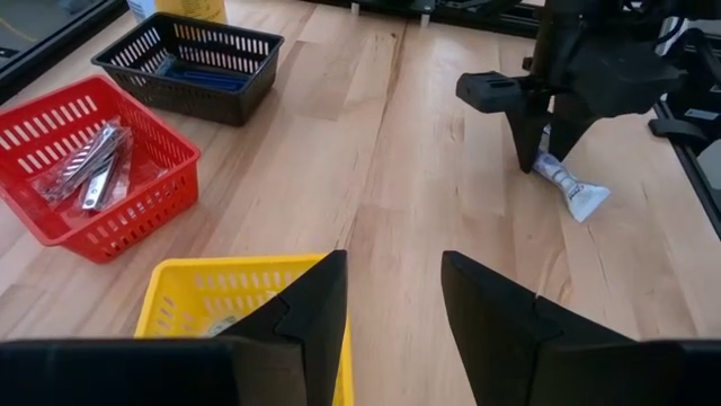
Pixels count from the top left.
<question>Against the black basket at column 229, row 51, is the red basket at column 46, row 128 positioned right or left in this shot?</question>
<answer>left</answer>
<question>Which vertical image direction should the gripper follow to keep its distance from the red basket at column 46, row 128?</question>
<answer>down</answer>
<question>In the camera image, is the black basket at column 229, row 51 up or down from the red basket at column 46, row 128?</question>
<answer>up</answer>
